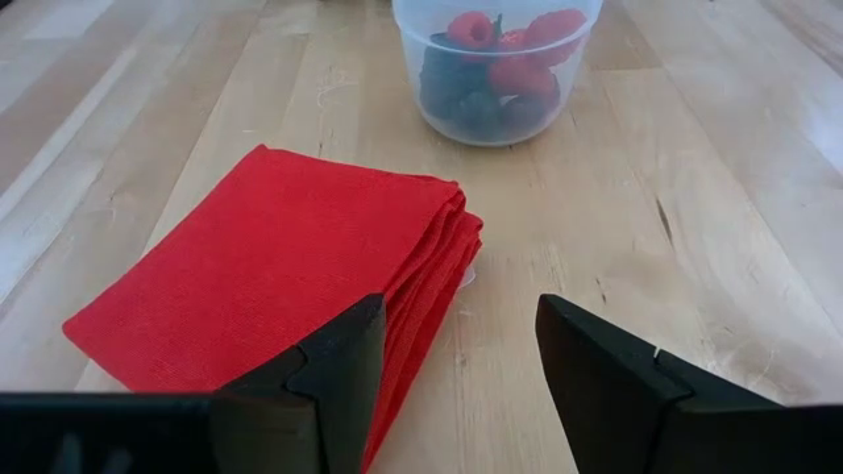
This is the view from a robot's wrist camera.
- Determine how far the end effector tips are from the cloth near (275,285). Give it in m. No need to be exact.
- ~0.07 m.
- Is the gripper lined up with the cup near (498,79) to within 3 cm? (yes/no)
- No.
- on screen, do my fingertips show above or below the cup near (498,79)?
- Below.
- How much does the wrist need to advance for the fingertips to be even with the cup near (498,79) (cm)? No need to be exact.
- ~10 cm.
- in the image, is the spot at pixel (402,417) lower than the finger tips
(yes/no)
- Yes.
